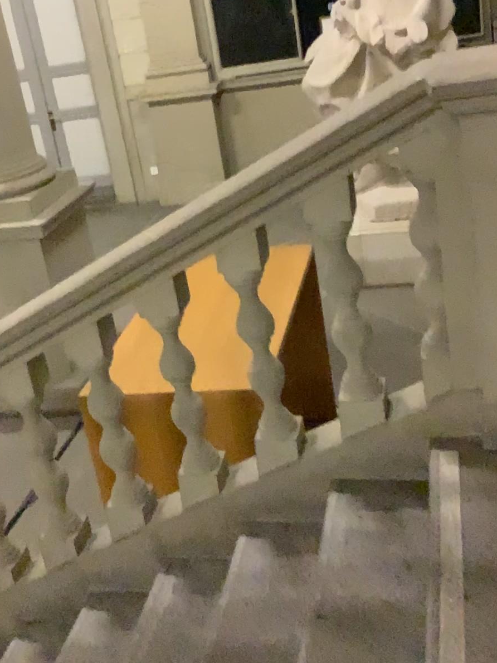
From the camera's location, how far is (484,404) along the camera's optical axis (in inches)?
98.0

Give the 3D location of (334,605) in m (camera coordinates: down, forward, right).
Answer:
(0.68, 2.32, 0.21)

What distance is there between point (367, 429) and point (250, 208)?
755mm

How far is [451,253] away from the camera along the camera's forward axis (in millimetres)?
2343

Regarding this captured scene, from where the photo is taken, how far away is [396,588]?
2242mm

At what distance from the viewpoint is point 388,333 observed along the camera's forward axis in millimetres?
2567

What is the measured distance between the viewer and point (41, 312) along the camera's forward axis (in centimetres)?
269

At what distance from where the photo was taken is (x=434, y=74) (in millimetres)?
2155

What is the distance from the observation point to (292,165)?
234 cm

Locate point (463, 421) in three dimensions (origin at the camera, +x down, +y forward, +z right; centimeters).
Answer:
(25, 254, 60)

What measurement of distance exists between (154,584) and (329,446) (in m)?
0.75

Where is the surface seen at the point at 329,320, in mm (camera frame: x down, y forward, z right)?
(-32, 2590, 234)

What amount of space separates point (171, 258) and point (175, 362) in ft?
1.22

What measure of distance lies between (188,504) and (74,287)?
0.82 m

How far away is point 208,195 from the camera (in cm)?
251

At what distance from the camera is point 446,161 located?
224 centimetres
